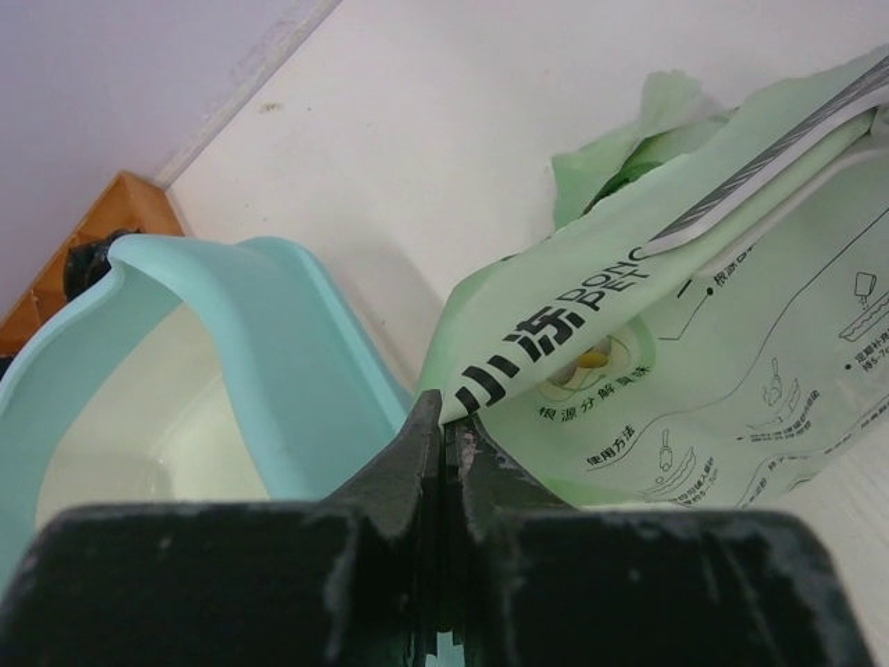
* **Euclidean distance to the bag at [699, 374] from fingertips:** 75 millimeters
